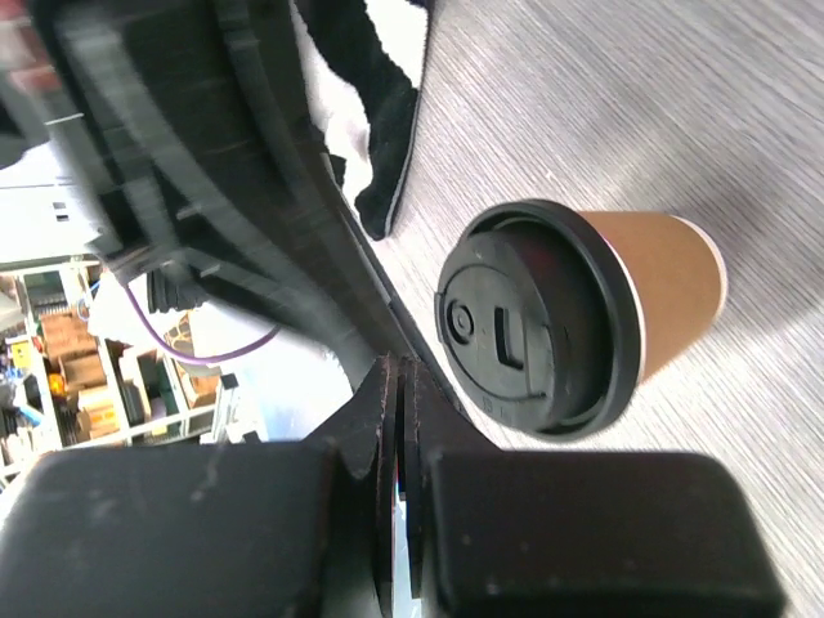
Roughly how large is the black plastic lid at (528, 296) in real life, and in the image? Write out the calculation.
Real size ~ 8.3 cm
Edge pixels: (492, 208), (585, 434)
Apparent size = sqrt((585 - 492)**2 + (434 - 208)**2) = 244 px
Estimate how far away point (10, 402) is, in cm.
321.1
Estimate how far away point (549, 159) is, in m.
0.271
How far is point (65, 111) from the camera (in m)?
0.115
